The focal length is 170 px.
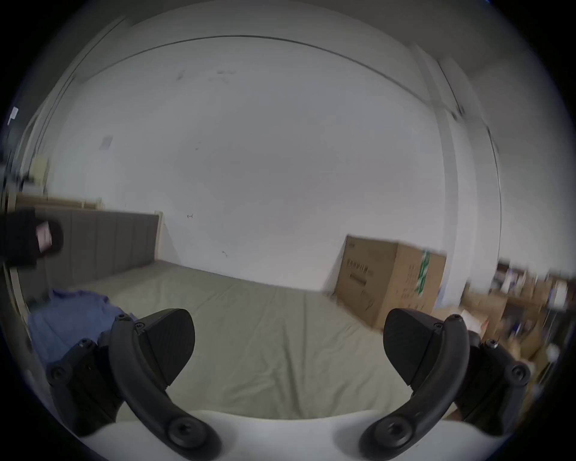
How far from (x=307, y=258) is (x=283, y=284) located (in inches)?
10.51

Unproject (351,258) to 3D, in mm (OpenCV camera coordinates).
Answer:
(472, 207, 1208)

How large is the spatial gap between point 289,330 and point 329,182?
1.076m

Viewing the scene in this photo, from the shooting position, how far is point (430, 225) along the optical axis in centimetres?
145.4

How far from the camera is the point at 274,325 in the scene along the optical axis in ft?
2.291

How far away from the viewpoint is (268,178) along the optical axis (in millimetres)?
1231

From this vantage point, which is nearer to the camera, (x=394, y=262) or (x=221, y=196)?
(x=394, y=262)

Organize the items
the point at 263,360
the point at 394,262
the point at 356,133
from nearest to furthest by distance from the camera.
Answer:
the point at 263,360 → the point at 394,262 → the point at 356,133

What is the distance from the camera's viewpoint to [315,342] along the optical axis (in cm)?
61.4

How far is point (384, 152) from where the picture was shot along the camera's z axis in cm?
135.0

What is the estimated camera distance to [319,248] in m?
1.302

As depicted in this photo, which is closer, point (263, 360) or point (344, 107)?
point (263, 360)

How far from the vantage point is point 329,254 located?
4.317 feet

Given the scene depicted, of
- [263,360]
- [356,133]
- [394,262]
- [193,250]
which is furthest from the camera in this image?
[356,133]

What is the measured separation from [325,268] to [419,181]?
4.537 ft

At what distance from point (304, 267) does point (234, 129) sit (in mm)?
1242

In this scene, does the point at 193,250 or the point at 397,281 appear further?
the point at 193,250

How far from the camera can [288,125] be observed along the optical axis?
1.235 meters

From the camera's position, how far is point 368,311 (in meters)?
0.842

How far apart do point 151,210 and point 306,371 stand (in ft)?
4.890

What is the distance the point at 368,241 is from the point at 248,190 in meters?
0.914

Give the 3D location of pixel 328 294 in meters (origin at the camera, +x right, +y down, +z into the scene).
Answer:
(0.324, 0.516, 1.291)

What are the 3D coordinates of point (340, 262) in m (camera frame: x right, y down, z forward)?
(0.427, 0.257, 1.332)
